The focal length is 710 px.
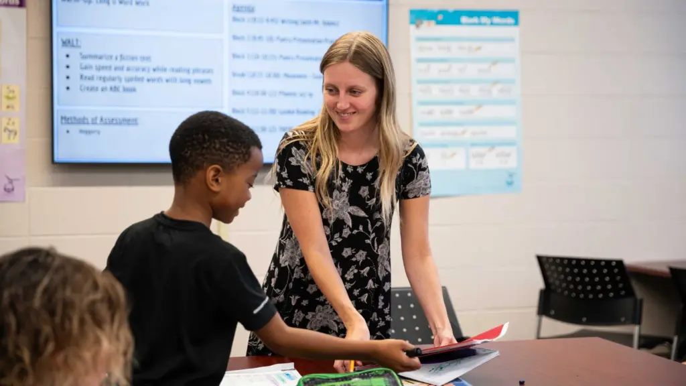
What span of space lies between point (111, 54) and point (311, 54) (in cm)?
96

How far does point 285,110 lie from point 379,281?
6.04 feet

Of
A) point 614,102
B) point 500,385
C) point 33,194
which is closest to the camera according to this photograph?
point 500,385

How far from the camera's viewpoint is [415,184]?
1949 mm

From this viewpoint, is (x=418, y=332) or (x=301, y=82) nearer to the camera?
(x=418, y=332)

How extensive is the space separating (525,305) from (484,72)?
4.32 feet

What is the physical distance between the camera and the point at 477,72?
3.87 m

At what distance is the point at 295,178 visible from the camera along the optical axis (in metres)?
1.82

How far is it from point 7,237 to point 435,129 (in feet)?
7.16

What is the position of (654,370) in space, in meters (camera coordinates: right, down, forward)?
(0.74, 0.42, 1.70)

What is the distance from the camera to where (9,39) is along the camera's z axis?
10.8 feet

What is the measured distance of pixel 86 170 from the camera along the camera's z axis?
3385mm

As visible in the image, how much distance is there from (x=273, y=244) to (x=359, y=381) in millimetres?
2323

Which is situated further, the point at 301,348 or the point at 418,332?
the point at 418,332

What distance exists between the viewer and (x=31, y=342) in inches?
31.0

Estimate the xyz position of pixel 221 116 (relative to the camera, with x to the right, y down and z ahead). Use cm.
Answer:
(-21, -14, 126)

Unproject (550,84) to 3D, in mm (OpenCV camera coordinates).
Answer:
(1155, -606, 3979)

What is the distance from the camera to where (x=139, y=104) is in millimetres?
3391

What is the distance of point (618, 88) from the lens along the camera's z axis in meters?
4.07

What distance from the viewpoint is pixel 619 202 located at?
4094mm

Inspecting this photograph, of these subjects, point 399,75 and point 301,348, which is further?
point 399,75

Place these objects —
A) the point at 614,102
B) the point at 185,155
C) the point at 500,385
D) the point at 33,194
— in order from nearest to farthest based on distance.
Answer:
the point at 185,155 < the point at 500,385 < the point at 33,194 < the point at 614,102

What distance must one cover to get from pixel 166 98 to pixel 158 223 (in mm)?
2337
